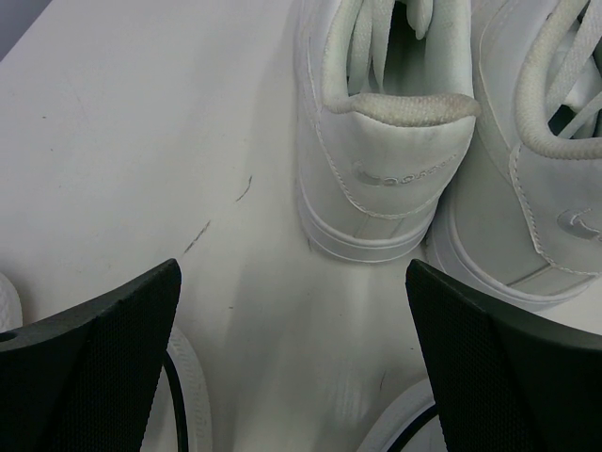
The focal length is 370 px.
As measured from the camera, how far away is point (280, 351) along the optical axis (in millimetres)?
186

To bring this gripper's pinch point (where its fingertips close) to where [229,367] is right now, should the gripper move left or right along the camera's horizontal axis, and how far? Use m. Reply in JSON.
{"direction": "left", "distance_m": 0.032}

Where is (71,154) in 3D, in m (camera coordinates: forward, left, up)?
(0.240, 0.151, 0.048)

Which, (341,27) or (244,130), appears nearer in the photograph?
(341,27)

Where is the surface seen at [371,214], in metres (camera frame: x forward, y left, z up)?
(0.152, -0.028, 0.006)

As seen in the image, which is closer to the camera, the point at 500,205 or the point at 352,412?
the point at 500,205

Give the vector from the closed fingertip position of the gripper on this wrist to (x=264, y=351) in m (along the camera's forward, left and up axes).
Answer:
(0.037, 0.015, -0.044)

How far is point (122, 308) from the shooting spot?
10.1 centimetres

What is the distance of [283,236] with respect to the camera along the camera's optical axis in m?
0.214

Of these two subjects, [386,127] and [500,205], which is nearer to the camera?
[386,127]

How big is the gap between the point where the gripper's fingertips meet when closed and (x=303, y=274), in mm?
55

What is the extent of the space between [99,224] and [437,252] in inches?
7.69

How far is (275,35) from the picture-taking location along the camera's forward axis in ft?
0.949

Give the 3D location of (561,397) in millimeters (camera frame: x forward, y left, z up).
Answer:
(64, -45, -30)

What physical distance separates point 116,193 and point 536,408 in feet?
0.757

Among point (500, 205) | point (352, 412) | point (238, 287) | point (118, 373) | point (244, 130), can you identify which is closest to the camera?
point (118, 373)

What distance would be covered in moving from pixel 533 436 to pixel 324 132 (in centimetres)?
10.9

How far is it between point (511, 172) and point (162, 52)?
0.263m

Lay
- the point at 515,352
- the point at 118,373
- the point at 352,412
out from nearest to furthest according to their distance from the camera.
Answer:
the point at 515,352
the point at 118,373
the point at 352,412

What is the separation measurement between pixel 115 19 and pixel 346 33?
0.239 m

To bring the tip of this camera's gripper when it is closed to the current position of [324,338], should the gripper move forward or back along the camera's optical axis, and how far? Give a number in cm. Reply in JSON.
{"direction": "forward", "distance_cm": 3.9}

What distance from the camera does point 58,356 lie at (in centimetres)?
7.4

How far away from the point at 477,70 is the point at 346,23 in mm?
60

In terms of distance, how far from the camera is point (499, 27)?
0.159 metres

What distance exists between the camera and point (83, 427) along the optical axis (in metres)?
0.082

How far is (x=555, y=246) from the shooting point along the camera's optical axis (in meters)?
0.128

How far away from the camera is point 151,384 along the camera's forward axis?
12.1 centimetres
